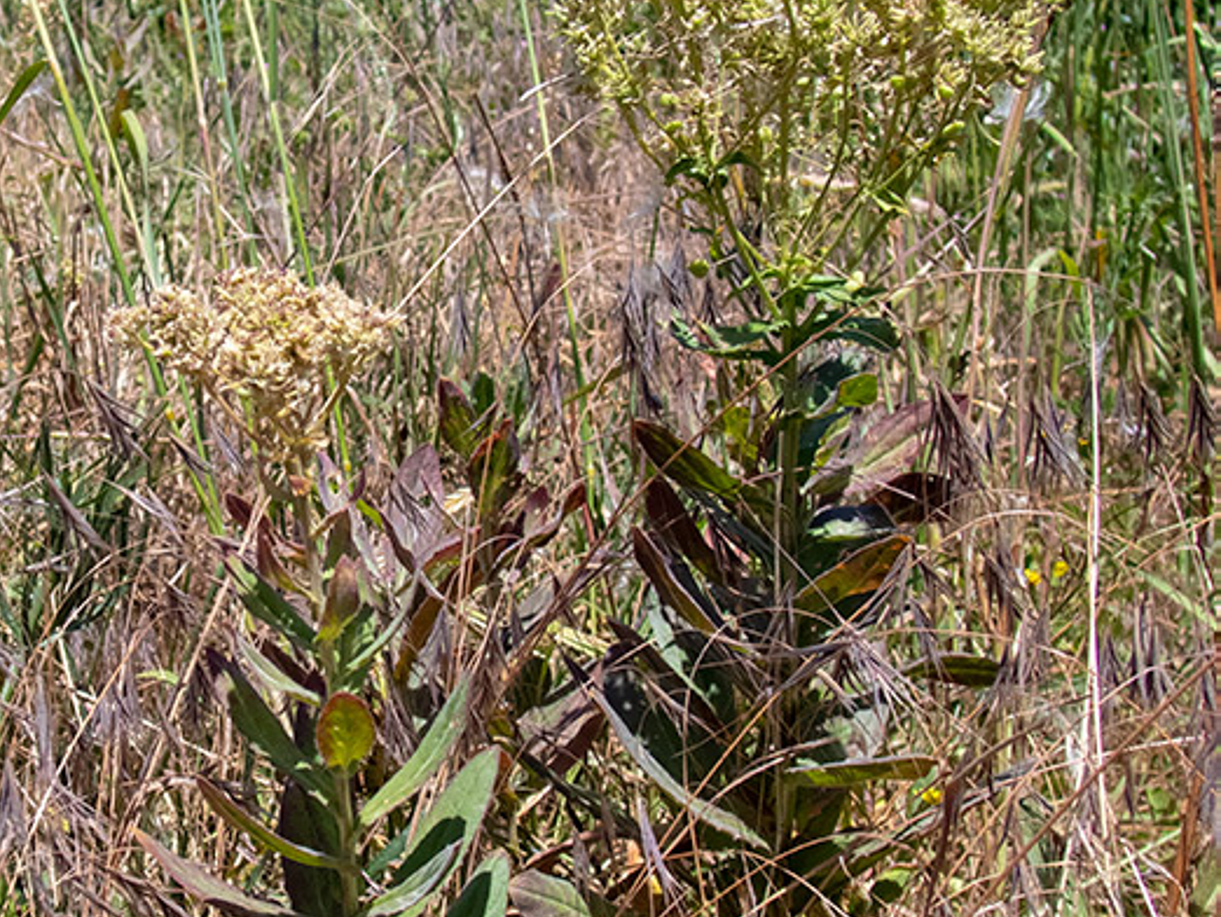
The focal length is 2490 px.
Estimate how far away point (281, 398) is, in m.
0.77
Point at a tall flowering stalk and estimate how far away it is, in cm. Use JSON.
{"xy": [789, 454], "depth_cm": 84.4}
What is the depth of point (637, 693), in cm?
89.4
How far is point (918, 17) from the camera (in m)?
0.82
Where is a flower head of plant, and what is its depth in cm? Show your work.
Location: (805, 52)
Edge pixels: (583, 64), (1039, 43)
Size in the image = √((1039 - 583)² + (64 - 43)²) = 456 px
Physical size ≈ 15.6 cm
Distance = focal length · physical size / size in the image = 2490 · 15.6 / 456 = 85.2 cm
